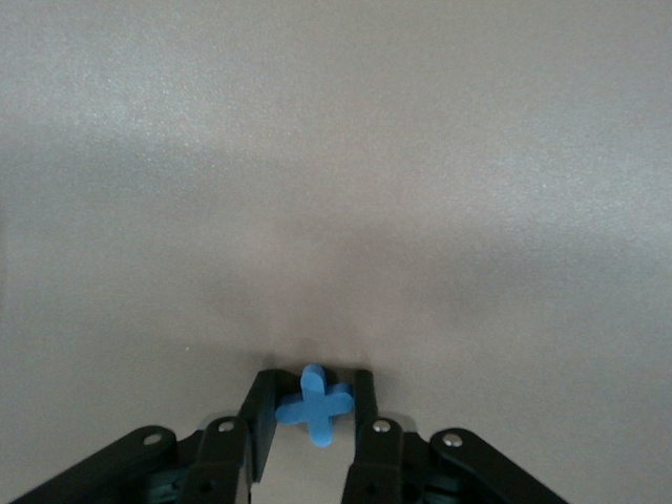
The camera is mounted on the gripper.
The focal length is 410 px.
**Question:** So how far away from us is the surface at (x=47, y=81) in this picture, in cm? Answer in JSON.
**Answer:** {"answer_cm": 14.2}

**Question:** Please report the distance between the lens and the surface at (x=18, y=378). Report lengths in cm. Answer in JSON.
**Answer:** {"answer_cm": 16.0}

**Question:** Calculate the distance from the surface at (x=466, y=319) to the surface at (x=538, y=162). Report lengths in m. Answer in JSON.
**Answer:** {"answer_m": 0.061}

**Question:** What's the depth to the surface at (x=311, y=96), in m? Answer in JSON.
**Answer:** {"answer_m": 0.140}

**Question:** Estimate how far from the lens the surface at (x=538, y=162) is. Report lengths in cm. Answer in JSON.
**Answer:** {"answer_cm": 14.0}

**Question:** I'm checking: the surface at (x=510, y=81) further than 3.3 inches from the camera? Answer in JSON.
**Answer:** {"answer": true}

